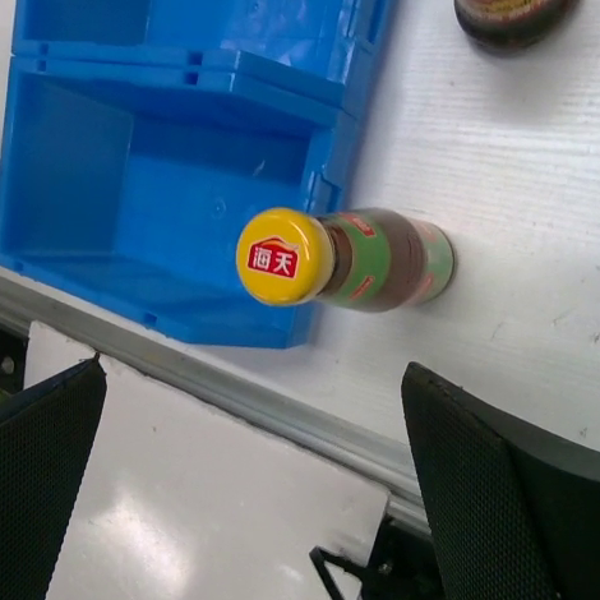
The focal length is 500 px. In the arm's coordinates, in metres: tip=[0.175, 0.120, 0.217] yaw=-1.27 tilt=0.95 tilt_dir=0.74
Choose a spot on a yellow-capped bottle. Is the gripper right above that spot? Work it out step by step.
Yellow-capped bottle: pixel (373, 261)
Going straight down, the gripper lands at: (428, 323)
Error right in the image ~ 0.012 m (measured in the arm's xy plane; from this camera angle, the point appears left of the landing spot)
Error up in the image ~ 0.035 m
Image right, in the arm's axes = (cos(yaw), sin(yaw)) = (cos(-1.27), sin(-1.27)) = (0.296, -0.955)
Image up, in the arm's axes = (-sin(yaw), cos(yaw)) = (0.955, 0.296)
Move = error right * image right + error up * image up = 0.012 * (0.296, -0.955) + 0.035 * (0.955, 0.296) = (0.037, -0.001) m
New position = tip + move = (0.175, 0.120) + (0.037, -0.001) = (0.212, 0.119) m
Length of the move = sqrt(0.037**2 + (-0.001)**2) = 0.037 m
Lined up (within 0.02 m)? 0.037 >= 0.02, so no
